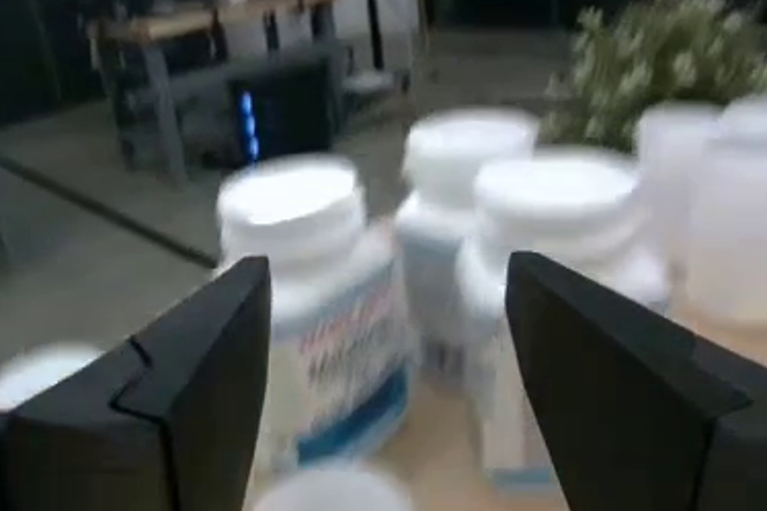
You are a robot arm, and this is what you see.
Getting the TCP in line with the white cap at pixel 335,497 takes 9 millimeters left and 31 millimeters down.
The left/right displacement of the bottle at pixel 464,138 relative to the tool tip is 32 millimeters right.
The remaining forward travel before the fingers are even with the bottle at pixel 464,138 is 100 millimeters.
